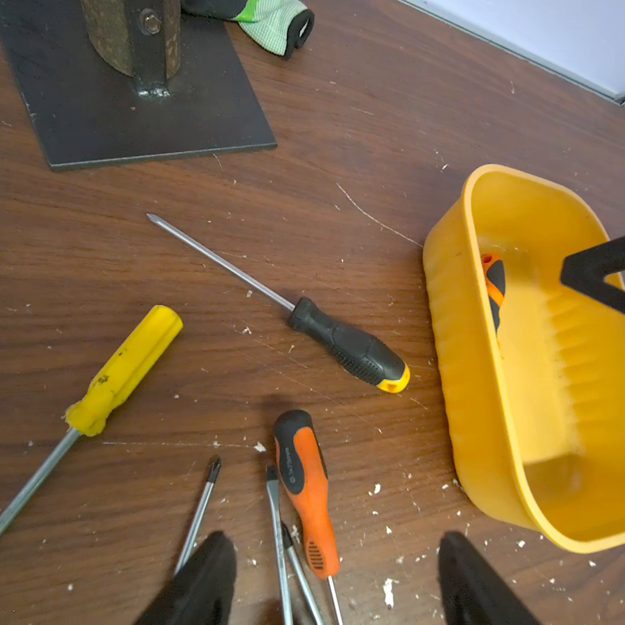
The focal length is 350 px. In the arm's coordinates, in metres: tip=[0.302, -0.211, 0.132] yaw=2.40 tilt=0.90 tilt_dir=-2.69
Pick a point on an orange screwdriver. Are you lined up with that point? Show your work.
Orange screwdriver: at (298, 452)
Where the gripper would land if lowered straight down: (244, 504)
Gap right in the image ≈ 0.022 m
Gap up in the image ≈ 0.025 m
Image right, in the arm's axes = (cos(yaw), sin(yaw)) = (cos(2.40), sin(2.40)) = (-0.737, 0.675)
Image up, in the arm's axes = (-sin(yaw), cos(yaw)) = (-0.675, -0.737)
Move = gap right × image right + gap up × image up = 0.022 × (-0.737, 0.675) + 0.025 × (-0.675, -0.737) = (-0.033, -0.004) m
New position = tip + move = (0.302, -0.211) + (-0.033, -0.004) = (0.269, -0.215) m
Distance to move = √((-0.033)² + (-0.004)²) = 0.033 m
Lined up (within 0.02 m)? 0.033 ≥ 0.02, so no
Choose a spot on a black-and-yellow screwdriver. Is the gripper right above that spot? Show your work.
Black-and-yellow screwdriver: at (361, 352)
Where the gripper would land if lowered straight down: (244, 504)
Gap right in the image ≈ 0.061 m
Gap up in the image ≈ 0.082 m
Image right, in the arm's axes = (cos(yaw), sin(yaw)) = (cos(2.40), sin(2.40)) = (-0.737, 0.675)
Image up, in the arm's axes = (-sin(yaw), cos(yaw)) = (-0.675, -0.737)
Move = gap right × image right + gap up × image up = 0.061 × (-0.737, 0.675) + 0.082 × (-0.675, -0.737) = (-0.100, -0.019) m
New position = tip + move = (0.302, -0.211) + (-0.100, -0.019) = (0.202, -0.230) m
Distance to move = √((-0.100)² + (-0.019)²) = 0.102 m
Lined up (within 0.02 m)? 0.102 ≥ 0.02, so no
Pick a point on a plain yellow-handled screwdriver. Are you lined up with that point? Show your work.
Plain yellow-handled screwdriver: at (111, 387)
Where the gripper would land if lowered straight down: (244, 504)
Gap right in the image ≈ -0.072 m
Gap up in the image ≈ 0.052 m
Image right, in the arm's axes = (cos(yaw), sin(yaw)) = (cos(2.40), sin(2.40)) = (-0.737, 0.675)
Image up, in the arm's axes = (-sin(yaw), cos(yaw)) = (-0.675, -0.737)
Move = gap right × image right + gap up × image up = -0.072 × (-0.737, 0.675) + 0.052 × (-0.675, -0.737) = (0.018, -0.087) m
New position = tip + move = (0.302, -0.211) + (0.018, -0.087) = (0.320, -0.298) m
Distance to move = √(0.018² + (-0.087)²) = 0.089 m
Lined up (within 0.02 m)? 0.089 ≥ 0.02, so no
